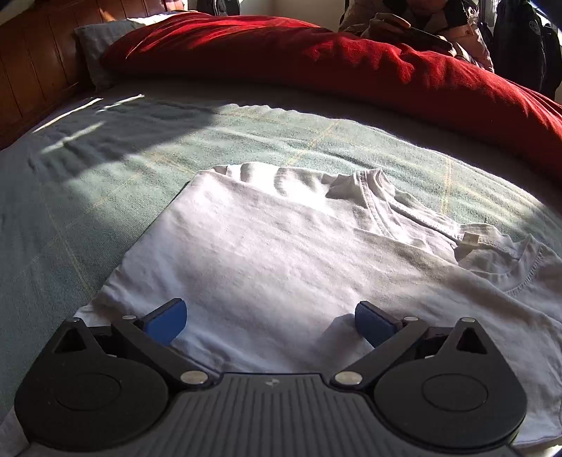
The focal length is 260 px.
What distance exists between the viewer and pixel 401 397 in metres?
0.05

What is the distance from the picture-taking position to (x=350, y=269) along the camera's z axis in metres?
0.17

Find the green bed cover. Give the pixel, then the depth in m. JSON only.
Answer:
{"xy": [88, 183], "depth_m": 0.270}

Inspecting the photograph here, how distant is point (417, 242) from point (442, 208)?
0.06m

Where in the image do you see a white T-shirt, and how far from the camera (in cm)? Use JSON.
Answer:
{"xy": [281, 260], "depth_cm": 17.4}

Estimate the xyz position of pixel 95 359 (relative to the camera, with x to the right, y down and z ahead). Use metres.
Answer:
(-0.050, 0.033, 0.056)

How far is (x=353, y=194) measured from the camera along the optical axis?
0.21 metres

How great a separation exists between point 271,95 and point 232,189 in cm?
28.0

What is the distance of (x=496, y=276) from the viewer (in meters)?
0.14

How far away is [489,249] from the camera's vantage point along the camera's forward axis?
16.0cm

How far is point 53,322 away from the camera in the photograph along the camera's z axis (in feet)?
0.48

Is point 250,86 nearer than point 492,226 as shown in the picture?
No

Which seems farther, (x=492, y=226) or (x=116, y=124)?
(x=116, y=124)

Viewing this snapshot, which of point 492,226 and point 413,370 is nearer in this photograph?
point 413,370

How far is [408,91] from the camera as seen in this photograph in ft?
1.00

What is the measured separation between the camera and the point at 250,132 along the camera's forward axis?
31.4 centimetres

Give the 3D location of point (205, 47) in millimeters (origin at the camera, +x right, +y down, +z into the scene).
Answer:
(-149, -429, 450)

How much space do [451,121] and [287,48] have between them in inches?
11.87

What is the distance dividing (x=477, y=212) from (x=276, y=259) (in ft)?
0.67
